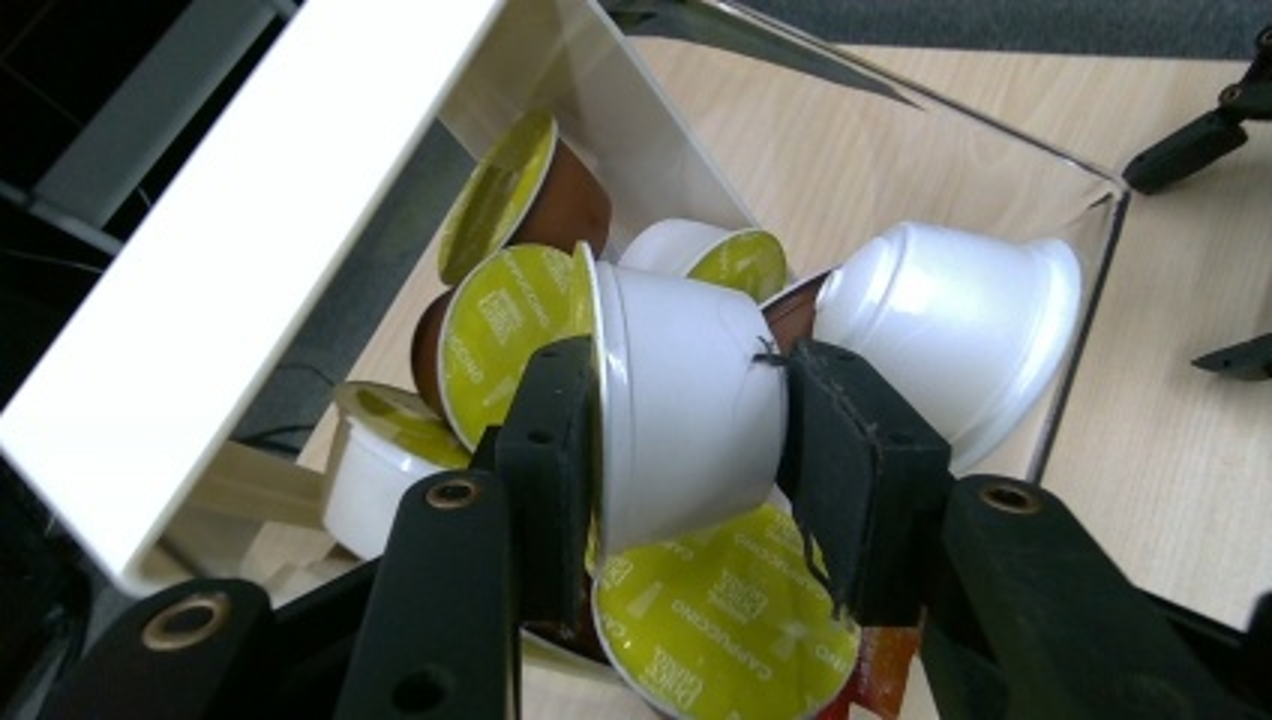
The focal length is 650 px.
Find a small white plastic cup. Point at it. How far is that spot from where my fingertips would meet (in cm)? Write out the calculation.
Where the fingertips would meet: at (691, 403), depth ≈ 11.4 cm
Small white plastic cup: at (946, 304), depth ≈ 11.6 cm
Forward = object depth - fingertip depth = 11.6 - 11.4 = 0.2 cm
Right of the fingertips ≈ 4.6 cm
Down from the fingertips ≈ -1.7 cm
Distance = √(forward² + right² + down²) = √(0.2² + 4.6² + (-1.7)²) = 4.9 cm
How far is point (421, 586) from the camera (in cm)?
5.8
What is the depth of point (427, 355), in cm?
14.6
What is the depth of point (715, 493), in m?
0.098
